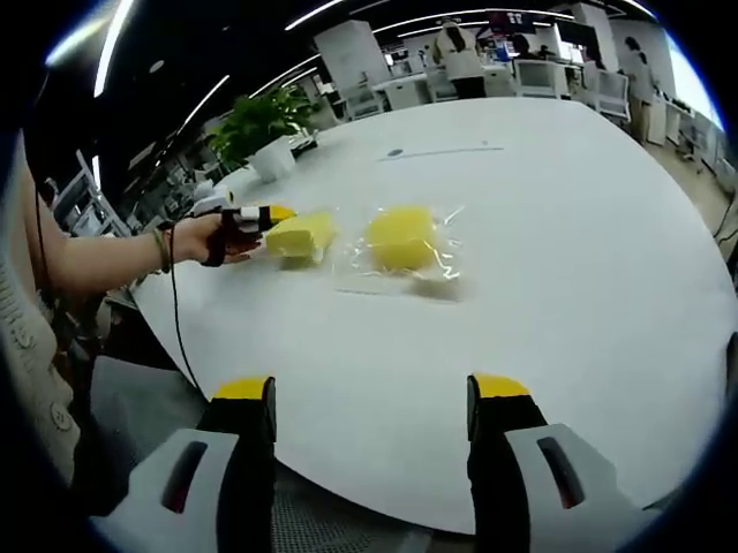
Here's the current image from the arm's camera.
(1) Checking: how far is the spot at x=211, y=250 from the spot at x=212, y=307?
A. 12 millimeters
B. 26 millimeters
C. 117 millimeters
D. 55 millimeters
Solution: C.
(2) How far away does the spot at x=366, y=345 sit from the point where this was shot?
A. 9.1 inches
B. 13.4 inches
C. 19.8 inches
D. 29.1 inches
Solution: A.
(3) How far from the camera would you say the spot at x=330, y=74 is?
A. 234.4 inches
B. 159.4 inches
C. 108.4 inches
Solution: B.
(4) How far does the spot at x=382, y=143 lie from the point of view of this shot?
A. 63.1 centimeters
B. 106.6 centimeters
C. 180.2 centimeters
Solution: A.
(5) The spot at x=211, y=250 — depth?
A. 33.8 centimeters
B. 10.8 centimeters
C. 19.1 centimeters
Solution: A.
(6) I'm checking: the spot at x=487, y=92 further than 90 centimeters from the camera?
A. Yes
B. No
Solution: A.
